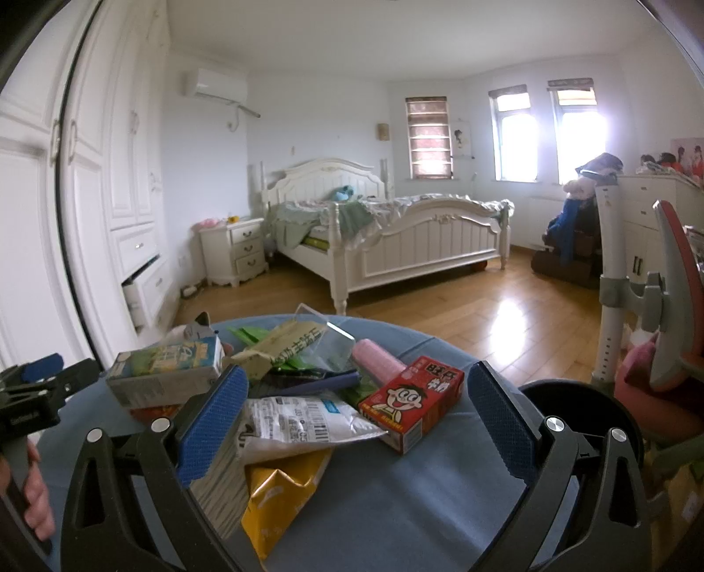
depth reading for the white crumpled bag located at 298,423 (meters) = 0.16
relative depth the black bin located at 572,409 wrt the small red drink box located at 413,398 (meters) = 0.15
camera depth of the pink roll located at 379,361 (meters) = 0.24
the tan packet located at 281,347 camera distance (meters) = 0.24
the spot at pixel 535,104 z-depth (meters) = 2.22
estimated depth of the spot at pixel 485,351 (meters) = 1.25
the spot at pixel 570,216 range from camera (meters) = 1.84
depth separation the spot at pixel 572,299 to the spot at pixel 420,145 (meters) = 1.97
